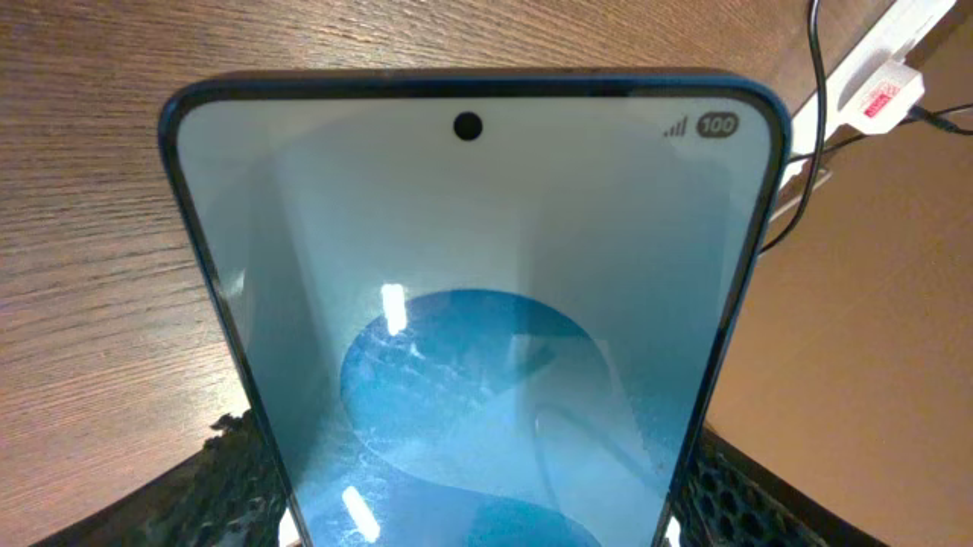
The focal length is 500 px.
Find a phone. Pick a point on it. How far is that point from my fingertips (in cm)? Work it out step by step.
Where the fingertips would meet: at (482, 449), depth ≈ 9.5 cm
Phone: at (475, 233), depth ≈ 6.4 cm
Forward = object depth - fingertip depth = 6.4 - 9.5 = -3.1 cm
Right of the fingertips ≈ -0.1 cm
Down from the fingertips ≈ -3.9 cm
Total distance = sqrt(forward^2 + right^2 + down^2) = sqrt((-3.1)^2 + (-0.1)^2 + (-3.9)^2) = 5.0 cm
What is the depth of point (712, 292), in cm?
6.7
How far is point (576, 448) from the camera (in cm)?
8.3
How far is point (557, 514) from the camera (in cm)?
9.3
